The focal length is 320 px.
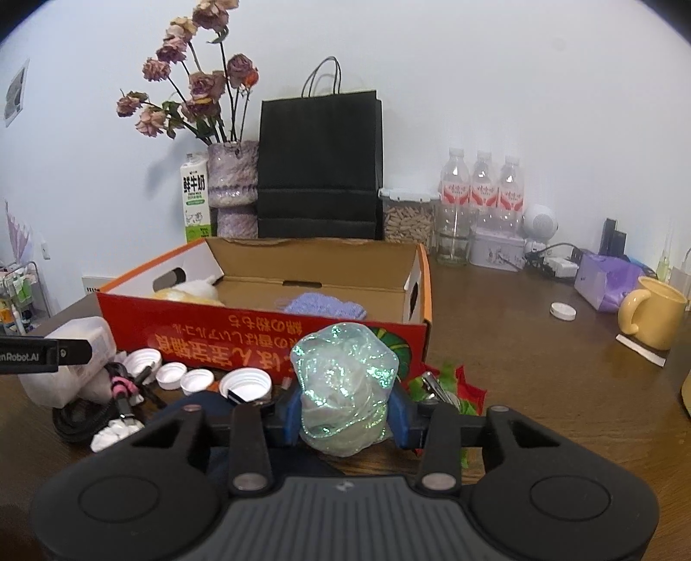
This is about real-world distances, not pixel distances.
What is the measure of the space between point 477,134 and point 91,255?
55.22 inches

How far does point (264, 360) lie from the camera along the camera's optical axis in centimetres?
25.2

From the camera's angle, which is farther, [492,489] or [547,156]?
[547,156]

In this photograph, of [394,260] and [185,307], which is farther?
[394,260]

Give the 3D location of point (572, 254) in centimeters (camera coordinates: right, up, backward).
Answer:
(53.4, 13.6, -61.4)

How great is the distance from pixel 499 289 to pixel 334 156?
39.4cm

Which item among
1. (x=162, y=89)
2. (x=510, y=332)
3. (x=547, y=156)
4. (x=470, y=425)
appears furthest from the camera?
(x=162, y=89)

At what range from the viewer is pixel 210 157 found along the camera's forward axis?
24.60 inches

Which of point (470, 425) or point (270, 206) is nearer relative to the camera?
point (470, 425)

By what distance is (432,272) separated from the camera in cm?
53.7

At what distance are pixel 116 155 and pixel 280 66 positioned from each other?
65.3 centimetres

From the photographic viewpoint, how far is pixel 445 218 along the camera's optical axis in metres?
0.582

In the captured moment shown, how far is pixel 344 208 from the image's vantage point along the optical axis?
2.021 feet

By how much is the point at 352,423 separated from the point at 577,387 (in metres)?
0.256

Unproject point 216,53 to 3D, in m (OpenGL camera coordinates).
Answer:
(-0.353, 0.698, -0.602)

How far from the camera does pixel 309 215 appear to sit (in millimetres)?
639

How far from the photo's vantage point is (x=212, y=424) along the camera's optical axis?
0.284 ft

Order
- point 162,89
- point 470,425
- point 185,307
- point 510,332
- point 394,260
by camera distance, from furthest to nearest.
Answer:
point 162,89, point 394,260, point 510,332, point 185,307, point 470,425

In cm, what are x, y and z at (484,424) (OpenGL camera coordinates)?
(4.2, -3.4, -8.8)

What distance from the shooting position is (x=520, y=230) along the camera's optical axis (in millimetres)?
609

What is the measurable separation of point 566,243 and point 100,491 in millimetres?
787

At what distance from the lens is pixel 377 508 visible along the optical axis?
4.9cm

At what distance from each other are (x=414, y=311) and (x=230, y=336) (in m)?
0.162
